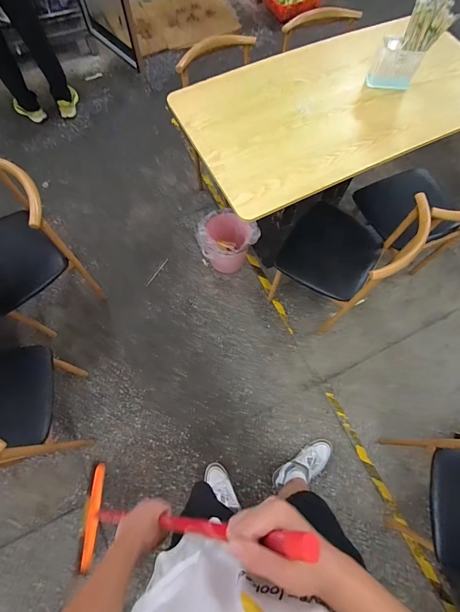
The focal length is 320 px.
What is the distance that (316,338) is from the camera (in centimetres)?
149.9

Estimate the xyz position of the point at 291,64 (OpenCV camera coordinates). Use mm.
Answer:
(222, -873, 1151)

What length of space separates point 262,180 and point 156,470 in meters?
1.17

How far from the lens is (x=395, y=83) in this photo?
1.11 metres

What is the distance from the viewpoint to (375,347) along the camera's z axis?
146.6 cm

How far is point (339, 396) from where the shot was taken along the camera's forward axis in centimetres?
145.2

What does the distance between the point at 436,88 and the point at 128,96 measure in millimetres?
1644

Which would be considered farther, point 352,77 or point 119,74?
point 119,74

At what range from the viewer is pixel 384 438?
133.5cm

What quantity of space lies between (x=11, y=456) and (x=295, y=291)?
4.158 ft

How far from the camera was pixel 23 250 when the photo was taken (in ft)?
4.24

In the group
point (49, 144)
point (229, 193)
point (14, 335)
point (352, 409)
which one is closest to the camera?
point (229, 193)

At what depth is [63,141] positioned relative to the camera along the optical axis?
1.80m

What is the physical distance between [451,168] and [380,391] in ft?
4.86

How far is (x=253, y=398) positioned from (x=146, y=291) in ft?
2.37

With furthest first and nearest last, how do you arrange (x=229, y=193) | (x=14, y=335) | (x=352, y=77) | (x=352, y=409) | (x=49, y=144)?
(x=49, y=144)
(x=352, y=409)
(x=14, y=335)
(x=352, y=77)
(x=229, y=193)

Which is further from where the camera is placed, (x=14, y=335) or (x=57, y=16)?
(x=57, y=16)

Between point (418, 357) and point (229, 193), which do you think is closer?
point (229, 193)

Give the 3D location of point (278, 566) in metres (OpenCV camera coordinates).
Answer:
(0.047, 0.257, 0.314)

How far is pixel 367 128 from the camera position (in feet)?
3.46

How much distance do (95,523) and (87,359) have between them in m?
0.66

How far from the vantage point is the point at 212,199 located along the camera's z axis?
5.755 feet

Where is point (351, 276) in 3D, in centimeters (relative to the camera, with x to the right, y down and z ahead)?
(44.9, -11.0, 117.9)
